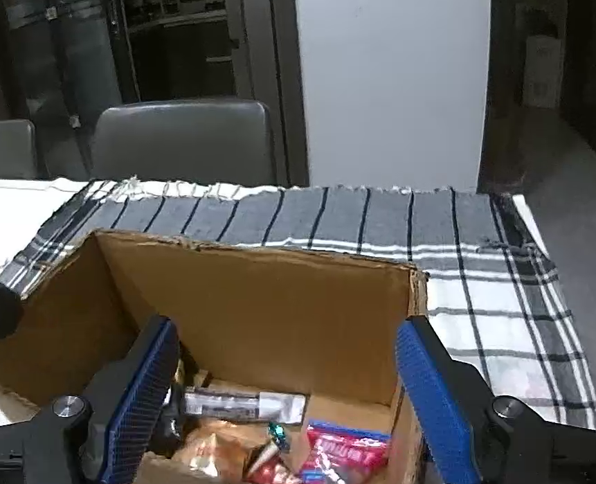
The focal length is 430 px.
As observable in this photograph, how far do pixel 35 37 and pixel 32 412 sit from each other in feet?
6.307

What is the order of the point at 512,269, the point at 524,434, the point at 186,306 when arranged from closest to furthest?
the point at 524,434 → the point at 186,306 → the point at 512,269

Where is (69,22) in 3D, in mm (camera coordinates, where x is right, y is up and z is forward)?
(-944, 887, 1405)

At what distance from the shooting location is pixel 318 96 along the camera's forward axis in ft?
4.326

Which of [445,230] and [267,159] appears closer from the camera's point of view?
[445,230]

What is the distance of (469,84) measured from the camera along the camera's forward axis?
118.3 centimetres

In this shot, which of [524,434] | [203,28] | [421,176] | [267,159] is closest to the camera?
[524,434]

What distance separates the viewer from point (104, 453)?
2.69 inches

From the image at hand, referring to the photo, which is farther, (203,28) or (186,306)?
(203,28)

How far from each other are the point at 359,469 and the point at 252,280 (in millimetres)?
149

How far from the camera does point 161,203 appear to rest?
625mm

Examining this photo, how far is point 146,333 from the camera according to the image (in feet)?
0.349

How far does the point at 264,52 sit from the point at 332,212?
103.6cm

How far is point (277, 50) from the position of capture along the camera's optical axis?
1.255 m

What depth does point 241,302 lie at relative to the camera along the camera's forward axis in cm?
28.5

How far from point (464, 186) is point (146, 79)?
2.752 meters

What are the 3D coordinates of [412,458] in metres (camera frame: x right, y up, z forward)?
(0.043, -0.082, 0.142)

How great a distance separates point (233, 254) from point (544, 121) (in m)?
3.168

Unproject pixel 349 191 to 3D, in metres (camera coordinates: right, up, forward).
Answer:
(0.074, 0.072, 0.611)

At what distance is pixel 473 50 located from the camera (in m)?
1.119

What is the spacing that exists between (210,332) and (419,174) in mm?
1229

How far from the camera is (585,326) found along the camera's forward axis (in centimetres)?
122.1
